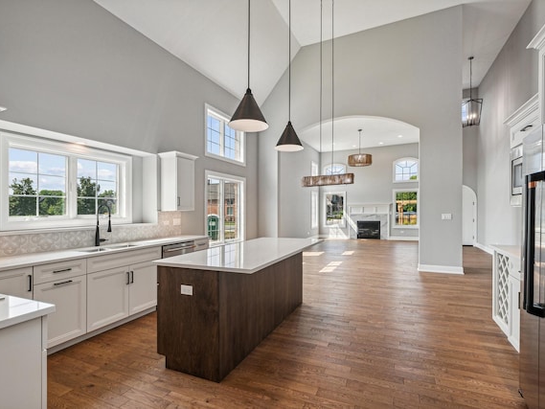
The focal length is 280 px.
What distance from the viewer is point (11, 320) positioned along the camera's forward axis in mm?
1264

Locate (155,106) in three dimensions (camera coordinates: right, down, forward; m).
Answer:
(-1.86, -1.56, 4.59)

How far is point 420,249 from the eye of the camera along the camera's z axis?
596 centimetres

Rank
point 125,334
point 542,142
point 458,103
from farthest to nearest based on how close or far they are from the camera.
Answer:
point 458,103, point 125,334, point 542,142

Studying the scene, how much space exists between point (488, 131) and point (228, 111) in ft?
24.6

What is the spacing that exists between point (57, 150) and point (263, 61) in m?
4.64

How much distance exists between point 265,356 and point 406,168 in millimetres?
11126

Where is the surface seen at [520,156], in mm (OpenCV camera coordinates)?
(3010, -580, 3353)

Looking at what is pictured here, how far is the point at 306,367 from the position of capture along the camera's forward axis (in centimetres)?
237

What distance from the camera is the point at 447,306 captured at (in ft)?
12.5

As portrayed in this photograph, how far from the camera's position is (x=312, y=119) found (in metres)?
6.97

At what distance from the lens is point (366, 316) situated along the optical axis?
3.46 meters

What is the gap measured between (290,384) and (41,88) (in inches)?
151

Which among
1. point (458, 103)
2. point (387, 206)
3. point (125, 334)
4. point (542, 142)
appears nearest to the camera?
point (542, 142)

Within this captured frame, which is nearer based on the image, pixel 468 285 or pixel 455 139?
pixel 468 285

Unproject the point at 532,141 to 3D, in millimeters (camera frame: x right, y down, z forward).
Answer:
(1655, -403, 1760)

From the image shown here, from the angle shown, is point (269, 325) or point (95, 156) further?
point (95, 156)

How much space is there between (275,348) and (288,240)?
4.84 ft

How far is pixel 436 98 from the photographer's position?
5799mm

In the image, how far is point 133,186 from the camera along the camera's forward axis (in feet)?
14.5

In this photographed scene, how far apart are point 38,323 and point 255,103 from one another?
223cm

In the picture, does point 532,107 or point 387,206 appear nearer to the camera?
point 532,107

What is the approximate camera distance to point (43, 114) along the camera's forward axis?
3.14m
